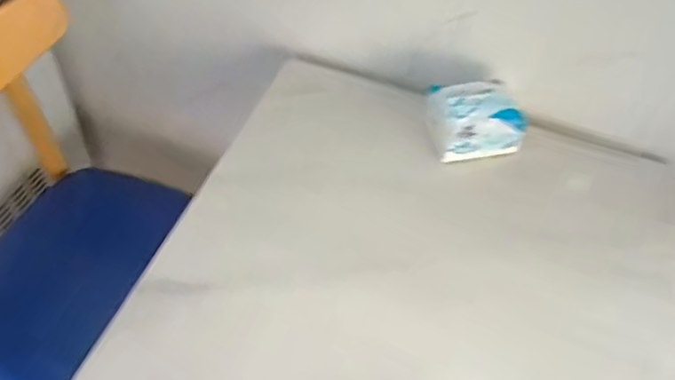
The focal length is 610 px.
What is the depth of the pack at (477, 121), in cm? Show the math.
Endpoints: (427, 121), (528, 122)
Physical size: about 13.8 cm
Size in the image = sqrt((528 - 427)^2 + (122 - 121)^2) = 101 px
Depth = focal length * physical size / size in the image = 610 * 13.8 / 101 = 83.3 cm
